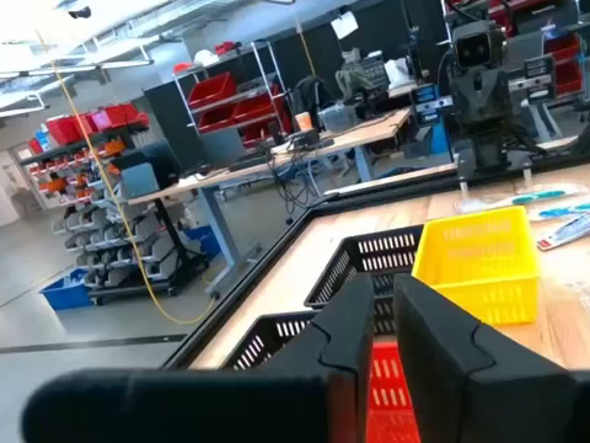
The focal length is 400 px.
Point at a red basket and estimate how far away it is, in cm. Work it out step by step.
Location: (214, 90)
Edges: (189, 99), (233, 82)
Size in pixels = sqrt((233 - 189)**2 + (99 - 82)**2) = 47 px
Physical size ~ 59.1 cm
Depth = focal length * physical size / size in pixels = 400 * 59.1 / 47 = 503.0 cm
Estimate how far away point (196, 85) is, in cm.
479.9
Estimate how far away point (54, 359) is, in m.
2.688
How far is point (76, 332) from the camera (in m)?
2.987
